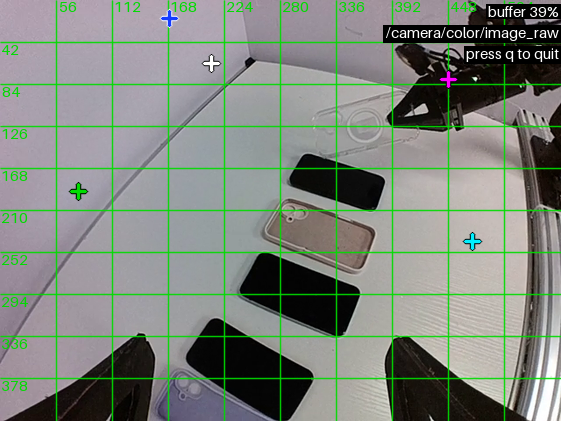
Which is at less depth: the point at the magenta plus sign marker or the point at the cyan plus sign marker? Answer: The point at the magenta plus sign marker.
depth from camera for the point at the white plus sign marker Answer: 26.2 inches.
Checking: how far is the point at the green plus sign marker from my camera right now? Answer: 18.0 inches.
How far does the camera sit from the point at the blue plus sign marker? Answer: 19.7 inches.
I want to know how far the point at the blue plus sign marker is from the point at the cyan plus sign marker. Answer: 26.8 inches.
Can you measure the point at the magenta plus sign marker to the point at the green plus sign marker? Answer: 23.6 inches.
